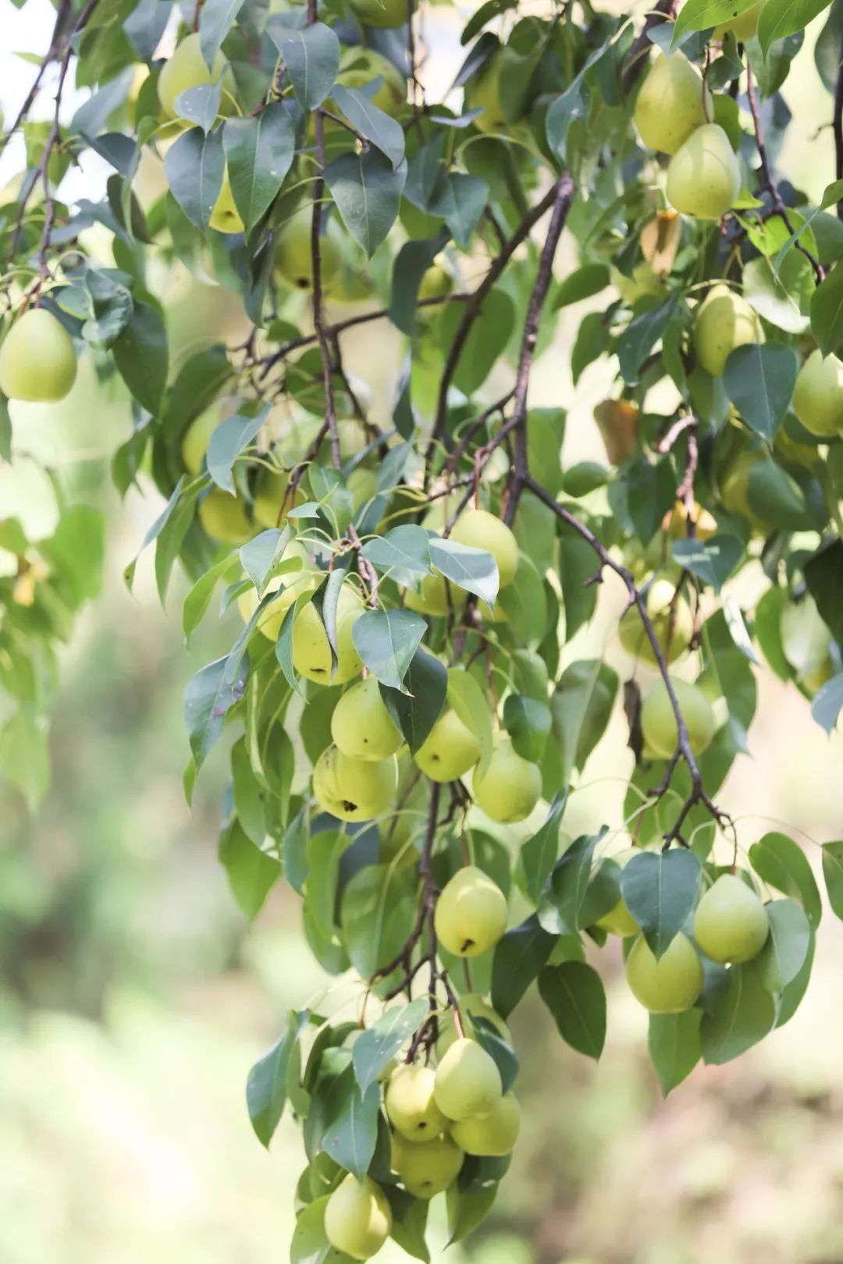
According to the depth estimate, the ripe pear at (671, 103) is 1.35 m from the camera.
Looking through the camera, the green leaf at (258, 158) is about 1.27 m away.
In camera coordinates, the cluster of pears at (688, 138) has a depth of 1.36 m.
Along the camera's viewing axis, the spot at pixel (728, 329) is 1.45 m out.
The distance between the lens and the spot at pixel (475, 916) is 1.33 m.
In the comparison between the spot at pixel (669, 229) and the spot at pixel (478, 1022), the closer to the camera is the spot at pixel (478, 1022).
